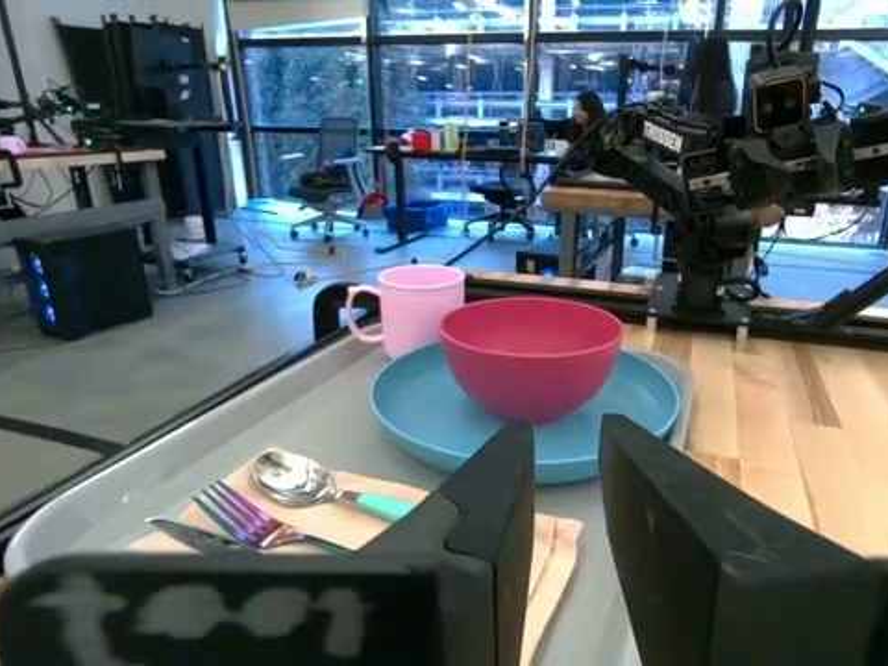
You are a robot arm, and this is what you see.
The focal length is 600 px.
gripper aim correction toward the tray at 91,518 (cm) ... left by 27.4, then down by 17.3
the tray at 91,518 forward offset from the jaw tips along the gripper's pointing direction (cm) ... 20.7
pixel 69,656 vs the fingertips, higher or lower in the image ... lower
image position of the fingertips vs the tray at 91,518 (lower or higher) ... higher
